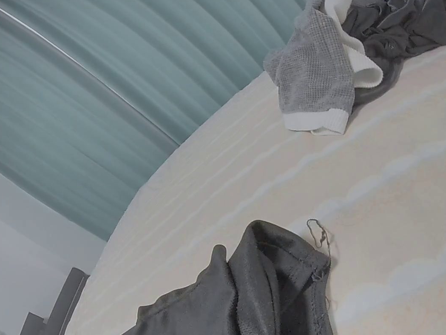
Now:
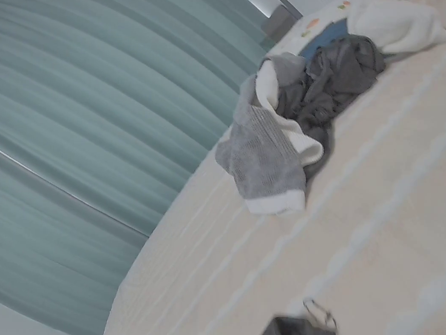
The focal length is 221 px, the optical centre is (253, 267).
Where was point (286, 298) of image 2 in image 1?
[292, 215]
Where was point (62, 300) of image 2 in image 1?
[82, 194]
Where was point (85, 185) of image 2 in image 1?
[127, 82]
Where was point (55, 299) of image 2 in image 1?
[75, 192]
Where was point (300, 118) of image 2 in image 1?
[367, 42]
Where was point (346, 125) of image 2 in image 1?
[416, 66]
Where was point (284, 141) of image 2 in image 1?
[341, 55]
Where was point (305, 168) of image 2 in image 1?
[357, 91]
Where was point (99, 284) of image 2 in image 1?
[121, 184]
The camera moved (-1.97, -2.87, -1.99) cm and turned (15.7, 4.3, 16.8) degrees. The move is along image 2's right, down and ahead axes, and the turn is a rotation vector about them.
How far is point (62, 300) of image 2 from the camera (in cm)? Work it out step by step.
In image 1: (82, 194)
Lens distortion: too large to triangulate
Depth ≈ 174.9 cm
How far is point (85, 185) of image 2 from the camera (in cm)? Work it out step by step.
In image 1: (127, 82)
Lens distortion: too large to triangulate
Depth ≈ 126.6 cm
